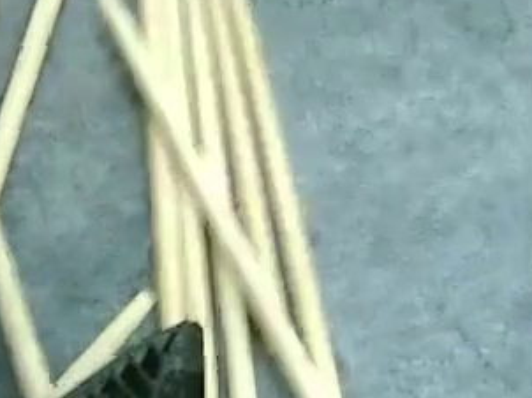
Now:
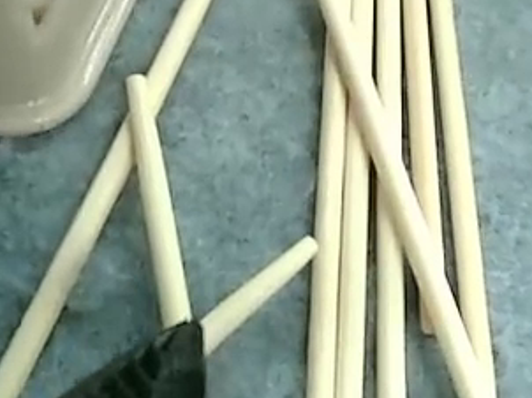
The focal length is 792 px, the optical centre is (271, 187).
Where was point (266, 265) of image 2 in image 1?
[113, 319]
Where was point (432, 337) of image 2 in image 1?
[274, 357]
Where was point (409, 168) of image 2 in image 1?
[236, 203]
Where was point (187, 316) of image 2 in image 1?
[44, 380]
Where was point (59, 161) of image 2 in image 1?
out of view
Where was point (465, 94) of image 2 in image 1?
[282, 126]
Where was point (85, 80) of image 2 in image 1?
out of view
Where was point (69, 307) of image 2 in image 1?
out of view
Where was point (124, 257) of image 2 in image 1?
out of view
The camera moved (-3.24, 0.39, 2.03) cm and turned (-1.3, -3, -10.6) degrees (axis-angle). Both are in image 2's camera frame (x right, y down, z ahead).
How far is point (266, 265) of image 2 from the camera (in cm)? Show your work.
In image 1: (113, 319)
Lens distortion: small
With the camera's turn undone = (113, 319) rotated by (1.3, 3, 10.6) degrees = (136, 272)
Shift in x = 136 − 266 = -130 px
Pixels from centre = 136 − 271 = -135 px
Depth = (focal length × move right − pixels from centre × move ahead) ÷ shift = (792 × (-3.24) − (-135) × 2.03) ÷ (-130) = (-2566.08 − (-274.05)) ÷ (-130) = -2292.03 ÷ (-130) = 17.6 cm
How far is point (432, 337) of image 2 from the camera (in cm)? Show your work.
In image 1: (274, 357)
Lens distortion: small
With the camera's turn undone = (274, 357) rotated by (1.3, 3, 10.6) degrees = (286, 340)
Shift in x = 286 − 432 = -146 px
Pixels from centre = 286 − 271 = 15 px
Depth = (focal length × move right − pixels from centre × move ahead) ÷ shift = (792 × (-3.24) − 15 × 2.03) ÷ (-146) = (-2566.08 − 30.45) ÷ (-146) = -2596.53 ÷ (-146) = 17.8 cm
